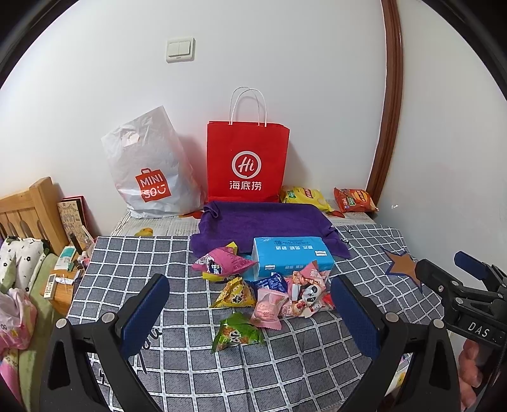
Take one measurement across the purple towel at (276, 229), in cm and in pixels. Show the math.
Real span ≈ 35.7 cm
Endpoints: (198, 229), (337, 230)
Span in the image = √((337 - 198)² + (230 - 229)²) = 139 px
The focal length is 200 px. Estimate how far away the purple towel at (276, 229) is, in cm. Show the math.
Depth = focal length · real span / span in the image = 200 · 35.7 / 139 = 51.4 cm
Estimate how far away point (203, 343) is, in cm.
24.5
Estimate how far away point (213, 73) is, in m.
0.47
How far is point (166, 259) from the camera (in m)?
0.40
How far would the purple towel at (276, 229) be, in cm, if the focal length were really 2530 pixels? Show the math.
Depth = focal length · real span / span in the image = 2530 · 35.7 / 139 = 649.8 cm
